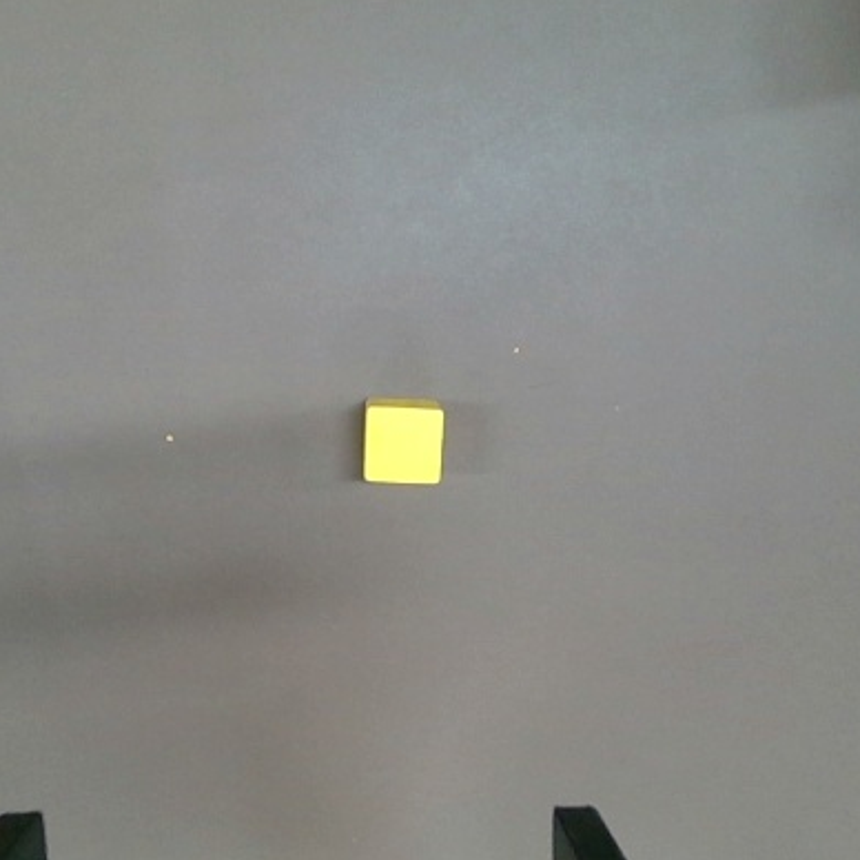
1. In the real world, how wide is the block (centimeters)? Digits only.
4.8
2. How far does the camera sit from the block (centimeters)? Digits only.
55.4
